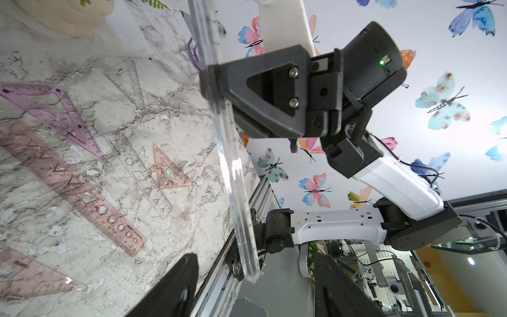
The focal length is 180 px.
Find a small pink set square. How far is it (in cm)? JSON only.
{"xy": [167, 173], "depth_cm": 35.5}
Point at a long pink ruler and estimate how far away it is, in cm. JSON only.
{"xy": [74, 189], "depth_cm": 22.9}
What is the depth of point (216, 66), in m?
0.083
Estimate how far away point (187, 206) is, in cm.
37.3
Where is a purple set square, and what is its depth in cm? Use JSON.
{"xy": [54, 109], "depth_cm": 23.6}
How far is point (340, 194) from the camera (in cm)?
69.9
